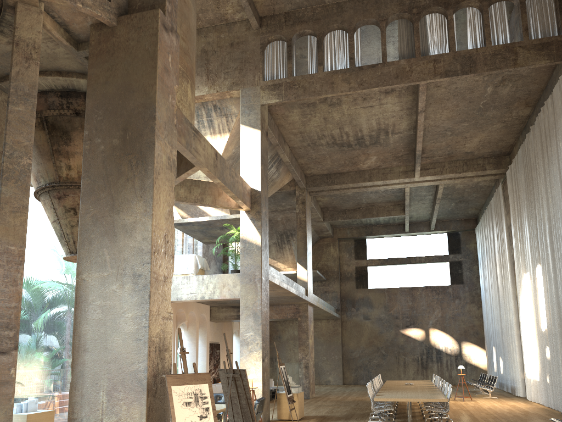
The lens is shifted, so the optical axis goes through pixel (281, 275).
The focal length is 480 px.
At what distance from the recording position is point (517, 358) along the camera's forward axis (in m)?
18.7

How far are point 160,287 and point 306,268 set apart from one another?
46.5 ft

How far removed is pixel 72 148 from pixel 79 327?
13.3ft

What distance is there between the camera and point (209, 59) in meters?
14.4

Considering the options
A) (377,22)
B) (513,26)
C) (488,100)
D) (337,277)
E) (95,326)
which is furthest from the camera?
(337,277)

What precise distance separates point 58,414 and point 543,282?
42.0 metres

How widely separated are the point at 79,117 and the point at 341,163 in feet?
41.2

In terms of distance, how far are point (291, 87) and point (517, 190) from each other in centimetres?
918

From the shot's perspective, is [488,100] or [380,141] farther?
[380,141]

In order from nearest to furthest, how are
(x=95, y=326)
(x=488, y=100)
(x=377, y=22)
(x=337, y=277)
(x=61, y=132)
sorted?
(x=95, y=326) < (x=61, y=132) < (x=377, y=22) < (x=488, y=100) < (x=337, y=277)

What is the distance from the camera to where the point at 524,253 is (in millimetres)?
16808

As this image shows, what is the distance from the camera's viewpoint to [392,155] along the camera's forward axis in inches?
737

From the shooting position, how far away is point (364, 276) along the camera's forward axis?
2902 cm

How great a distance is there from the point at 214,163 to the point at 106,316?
18.3 ft

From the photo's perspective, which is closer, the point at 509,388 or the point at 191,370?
the point at 191,370

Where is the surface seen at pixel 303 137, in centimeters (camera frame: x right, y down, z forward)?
(79, -492, 1708)

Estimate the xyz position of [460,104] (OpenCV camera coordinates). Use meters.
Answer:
(5.55, -5.33, 14.95)

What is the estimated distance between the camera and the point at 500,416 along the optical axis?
1337cm

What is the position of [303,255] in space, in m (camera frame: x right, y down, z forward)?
(0.96, -0.86, 20.30)

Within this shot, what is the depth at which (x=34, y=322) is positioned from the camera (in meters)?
45.4

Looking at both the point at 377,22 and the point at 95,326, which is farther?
the point at 377,22

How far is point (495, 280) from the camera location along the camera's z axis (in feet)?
72.9

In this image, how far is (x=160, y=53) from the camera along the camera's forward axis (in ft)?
21.6
